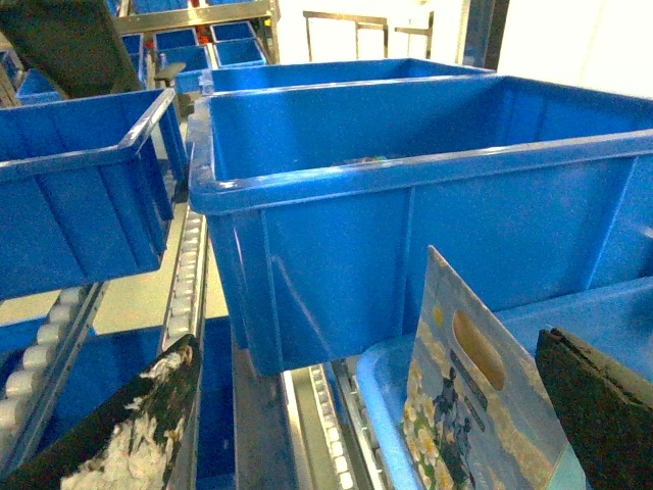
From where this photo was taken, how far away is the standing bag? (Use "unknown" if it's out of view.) 211 mm.
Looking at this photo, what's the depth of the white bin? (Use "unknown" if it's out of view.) unknown
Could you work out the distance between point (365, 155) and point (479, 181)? 368 mm.
